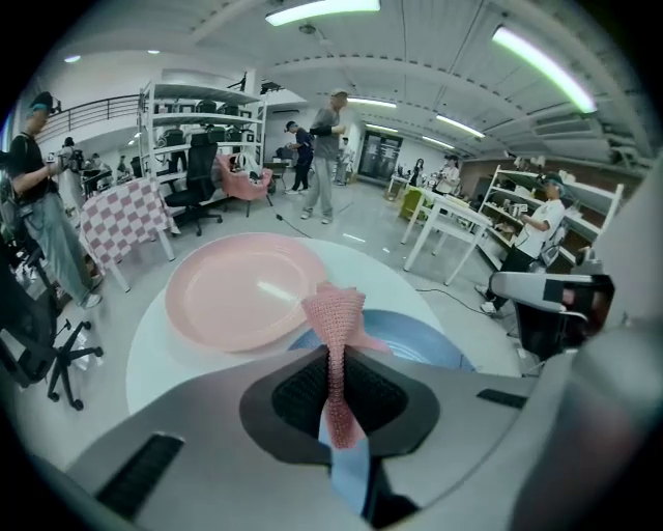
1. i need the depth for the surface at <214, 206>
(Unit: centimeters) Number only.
208.6
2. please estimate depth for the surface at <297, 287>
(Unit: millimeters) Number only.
257
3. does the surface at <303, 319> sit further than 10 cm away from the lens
Yes.
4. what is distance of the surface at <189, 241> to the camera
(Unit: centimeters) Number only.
134.3
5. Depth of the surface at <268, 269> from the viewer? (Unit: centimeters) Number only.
28.0
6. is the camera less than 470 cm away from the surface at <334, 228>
Yes.
